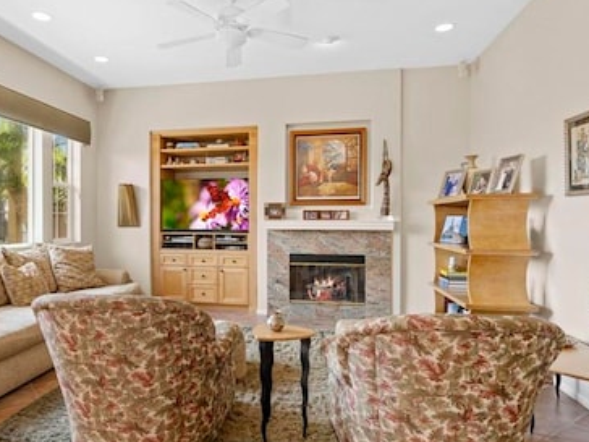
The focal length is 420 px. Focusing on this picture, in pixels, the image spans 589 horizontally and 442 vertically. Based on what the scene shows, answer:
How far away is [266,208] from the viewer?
5389mm

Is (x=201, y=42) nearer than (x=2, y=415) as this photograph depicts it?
No

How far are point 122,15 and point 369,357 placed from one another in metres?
3.45

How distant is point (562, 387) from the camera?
3.43 meters

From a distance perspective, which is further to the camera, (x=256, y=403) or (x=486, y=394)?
(x=256, y=403)

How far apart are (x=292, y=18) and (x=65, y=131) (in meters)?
2.95

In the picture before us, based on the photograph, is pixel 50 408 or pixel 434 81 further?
pixel 434 81

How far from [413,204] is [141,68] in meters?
3.66

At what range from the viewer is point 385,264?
527cm

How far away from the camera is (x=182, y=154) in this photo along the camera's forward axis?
5.75 metres

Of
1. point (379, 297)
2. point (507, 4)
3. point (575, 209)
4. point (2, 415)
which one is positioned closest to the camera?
point (2, 415)

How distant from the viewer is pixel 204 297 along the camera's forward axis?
18.3 feet

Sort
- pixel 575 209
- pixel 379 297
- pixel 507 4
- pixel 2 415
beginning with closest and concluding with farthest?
pixel 2 415 → pixel 575 209 → pixel 507 4 → pixel 379 297

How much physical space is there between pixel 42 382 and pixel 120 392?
1630mm

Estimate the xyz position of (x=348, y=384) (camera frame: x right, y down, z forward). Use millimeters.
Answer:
(225, 741, 1982)

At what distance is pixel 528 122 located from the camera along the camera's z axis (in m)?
3.96

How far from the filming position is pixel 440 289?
434cm

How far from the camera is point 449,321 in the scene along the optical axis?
1.68 m

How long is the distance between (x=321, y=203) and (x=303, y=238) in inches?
20.8

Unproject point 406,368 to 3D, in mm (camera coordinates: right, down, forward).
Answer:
(416, 572, 1736)

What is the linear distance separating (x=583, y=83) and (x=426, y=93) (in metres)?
2.34

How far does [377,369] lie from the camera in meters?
1.80

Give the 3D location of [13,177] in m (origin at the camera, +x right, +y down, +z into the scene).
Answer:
(-3.17, -0.49, 4.28)
